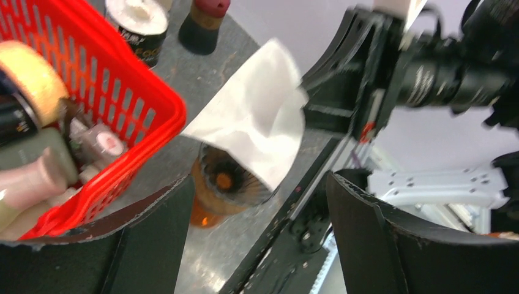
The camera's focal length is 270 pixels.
Is the pointing axis of your fingers within 0.022 meters of the filter located at (253, 126)?
no

From fingertips to the dripper located at (229, 177), what's the distance, in m? Digits only.
0.243

Tool tip moves 0.2 meters along its heading. Still short of the filter located at (253, 126) afterwards?
no

